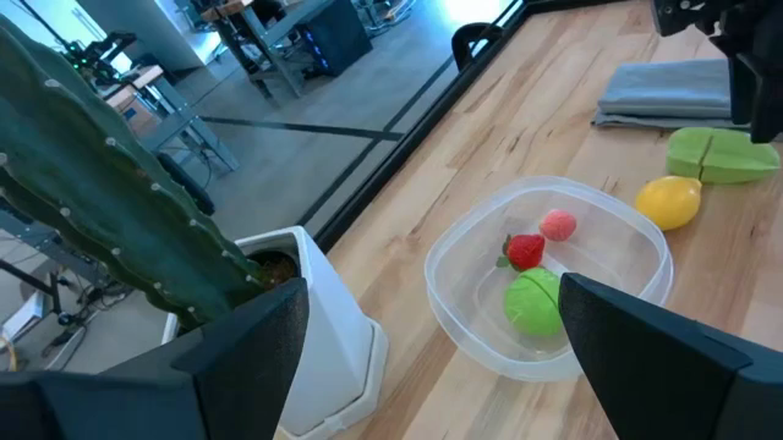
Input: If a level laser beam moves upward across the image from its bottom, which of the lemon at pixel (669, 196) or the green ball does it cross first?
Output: the green ball
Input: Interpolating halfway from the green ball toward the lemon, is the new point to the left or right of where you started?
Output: right
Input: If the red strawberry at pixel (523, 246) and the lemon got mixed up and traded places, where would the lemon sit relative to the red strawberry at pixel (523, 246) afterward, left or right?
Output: left
